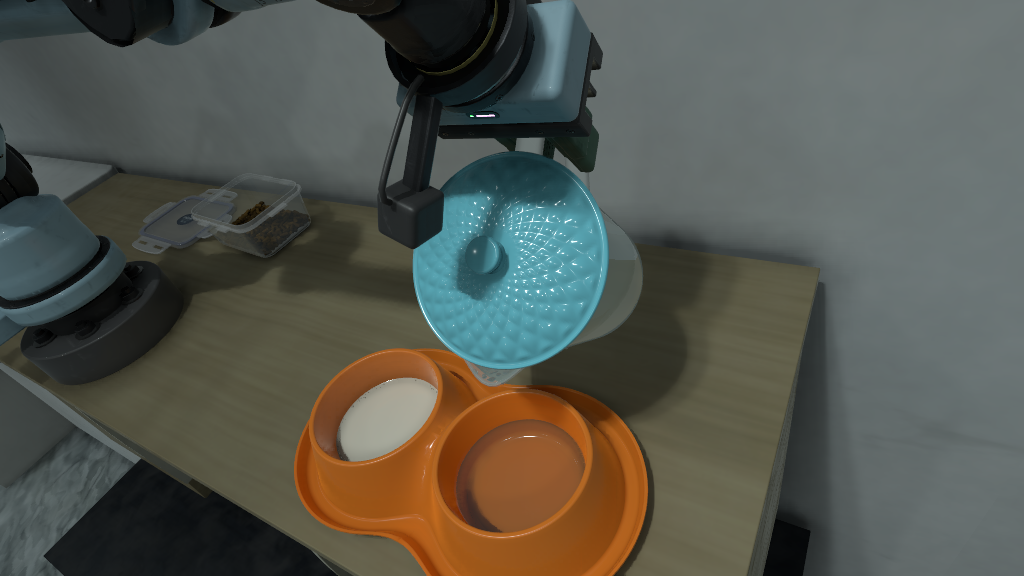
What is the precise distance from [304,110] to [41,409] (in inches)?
68.97

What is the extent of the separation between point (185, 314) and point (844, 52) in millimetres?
700

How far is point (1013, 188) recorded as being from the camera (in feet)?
1.252

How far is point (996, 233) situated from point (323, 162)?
71.2cm

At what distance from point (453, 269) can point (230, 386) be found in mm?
348

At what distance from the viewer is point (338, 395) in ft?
1.482

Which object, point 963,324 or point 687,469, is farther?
point 963,324

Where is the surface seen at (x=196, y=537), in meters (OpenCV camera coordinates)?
(-0.569, 0.450, 1.007)

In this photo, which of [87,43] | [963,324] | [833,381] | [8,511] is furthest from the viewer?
[8,511]

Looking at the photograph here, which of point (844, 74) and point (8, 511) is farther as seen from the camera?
point (8, 511)

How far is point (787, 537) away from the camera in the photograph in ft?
2.540

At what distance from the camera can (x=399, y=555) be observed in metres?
0.381

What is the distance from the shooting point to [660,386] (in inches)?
16.91

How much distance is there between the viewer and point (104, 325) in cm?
60.0

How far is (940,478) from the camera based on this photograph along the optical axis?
1.983 feet

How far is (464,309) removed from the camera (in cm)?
32.2

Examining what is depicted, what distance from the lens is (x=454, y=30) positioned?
9.00 inches

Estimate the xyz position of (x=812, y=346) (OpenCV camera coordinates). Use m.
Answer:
(0.303, 0.059, 0.564)

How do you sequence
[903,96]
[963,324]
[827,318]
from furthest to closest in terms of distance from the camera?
[827,318] → [963,324] → [903,96]

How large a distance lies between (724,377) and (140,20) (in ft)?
1.330

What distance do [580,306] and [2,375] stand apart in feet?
6.899

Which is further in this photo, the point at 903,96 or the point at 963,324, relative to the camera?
the point at 963,324

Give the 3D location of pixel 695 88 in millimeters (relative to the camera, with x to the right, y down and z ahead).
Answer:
(145, -157, 440)
